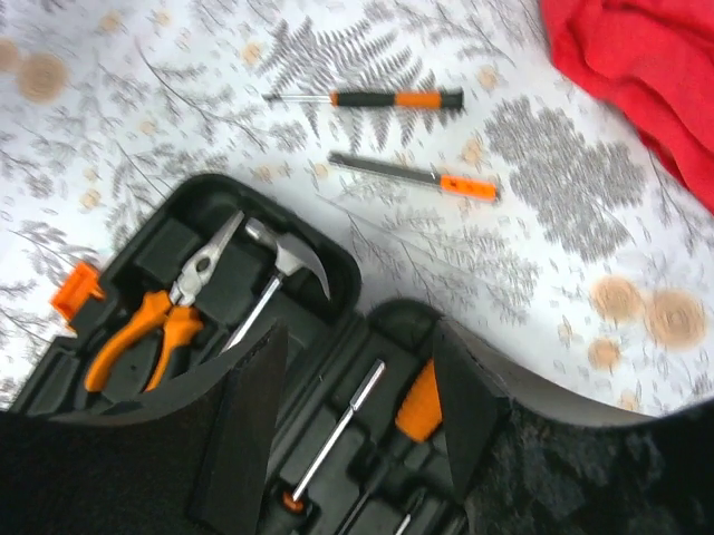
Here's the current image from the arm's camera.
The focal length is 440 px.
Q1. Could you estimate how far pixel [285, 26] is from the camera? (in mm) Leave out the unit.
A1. 329

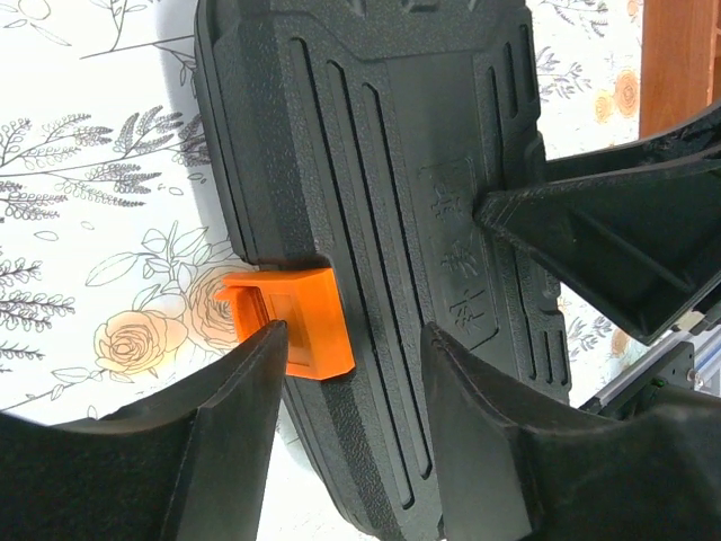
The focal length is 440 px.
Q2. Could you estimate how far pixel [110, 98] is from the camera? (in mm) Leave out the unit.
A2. 161

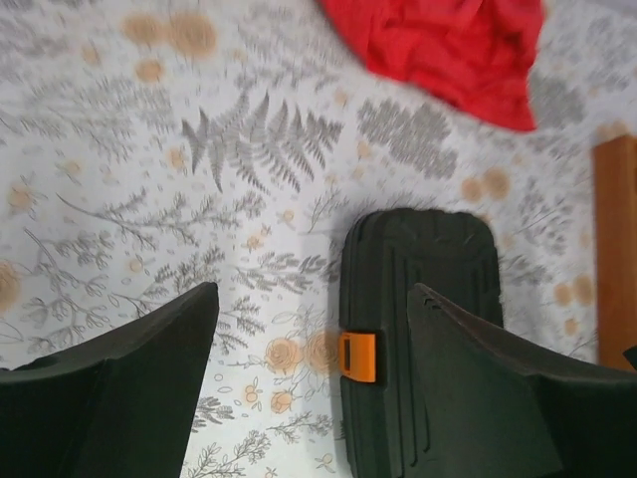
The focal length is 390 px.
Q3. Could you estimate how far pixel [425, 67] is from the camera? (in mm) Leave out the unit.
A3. 424

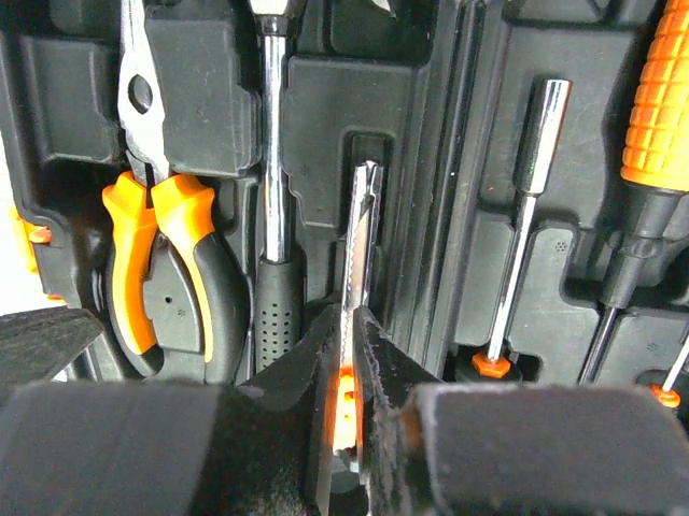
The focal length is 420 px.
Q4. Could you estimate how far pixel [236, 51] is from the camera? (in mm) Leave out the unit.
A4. 127

